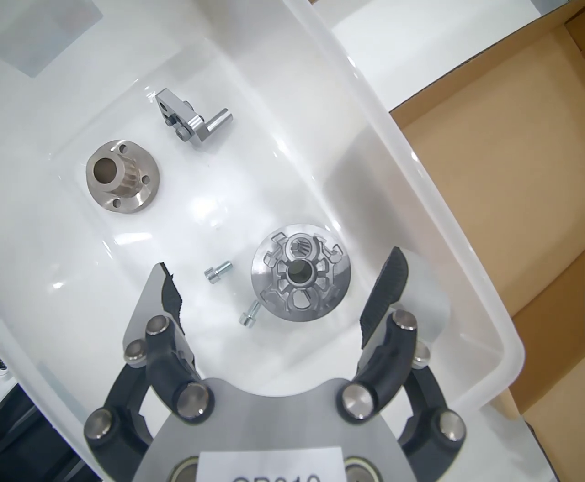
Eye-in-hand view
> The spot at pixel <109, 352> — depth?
194 millimeters
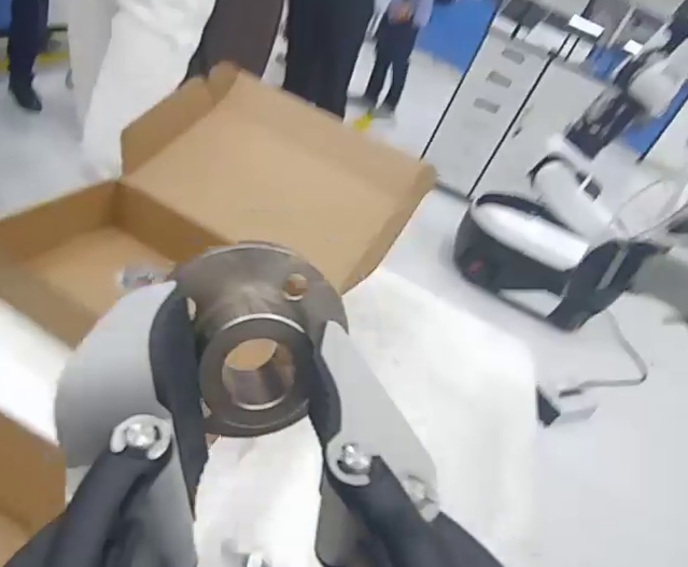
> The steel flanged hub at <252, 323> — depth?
126 millimeters
